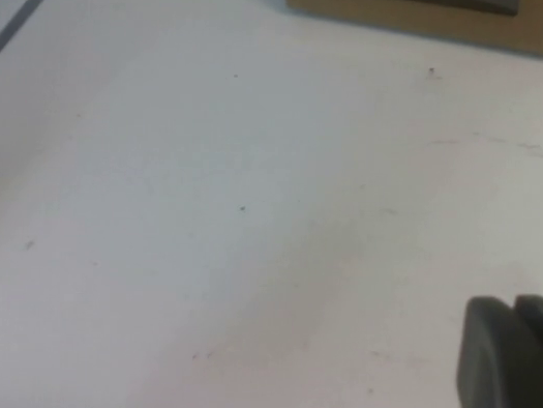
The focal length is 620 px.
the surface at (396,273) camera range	43 centimetres.
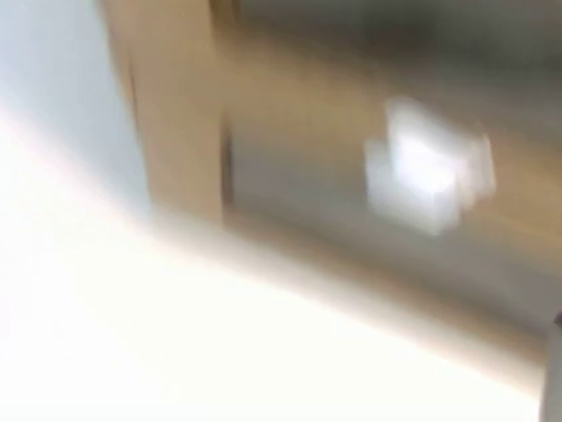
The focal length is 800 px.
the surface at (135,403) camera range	42 centimetres.
